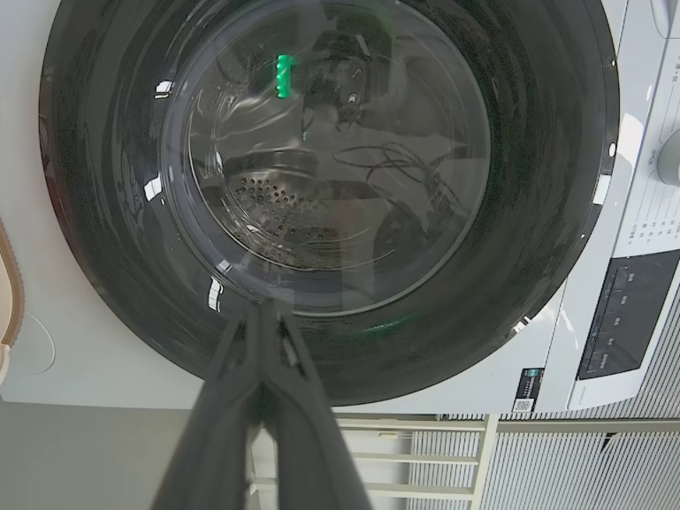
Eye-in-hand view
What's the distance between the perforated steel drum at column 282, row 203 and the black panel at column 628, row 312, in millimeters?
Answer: 339 mm.
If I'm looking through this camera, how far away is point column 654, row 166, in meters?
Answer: 0.388 m.
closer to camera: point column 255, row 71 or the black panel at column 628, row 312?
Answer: Point column 255, row 71.
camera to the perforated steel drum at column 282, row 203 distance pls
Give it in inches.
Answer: 16.3 in.
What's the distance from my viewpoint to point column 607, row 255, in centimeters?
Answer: 41.7 cm.
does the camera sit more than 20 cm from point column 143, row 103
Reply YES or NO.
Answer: YES.
